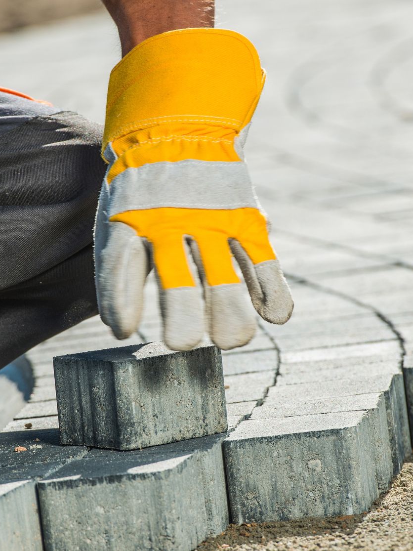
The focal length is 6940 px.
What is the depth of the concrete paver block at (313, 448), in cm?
500.4
